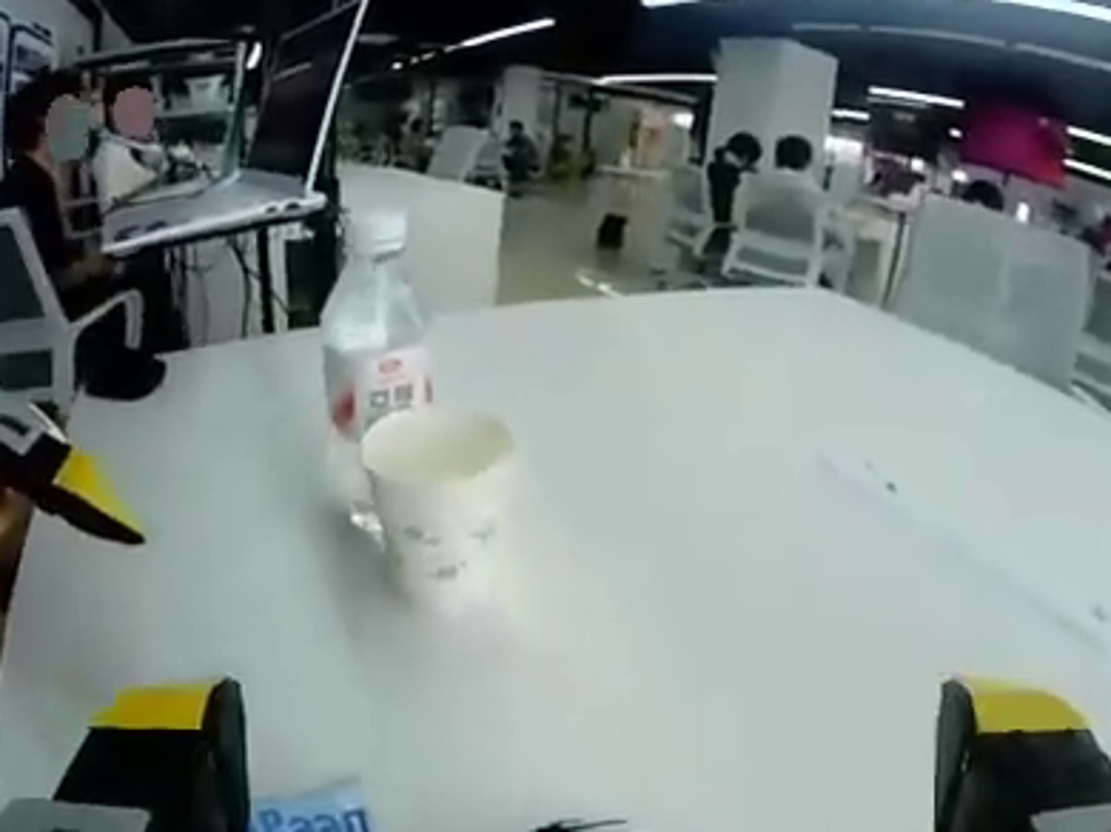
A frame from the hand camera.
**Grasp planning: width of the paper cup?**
About 2.3 inches.

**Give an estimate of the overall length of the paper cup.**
About 3.8 inches.

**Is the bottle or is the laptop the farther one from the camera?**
The laptop.

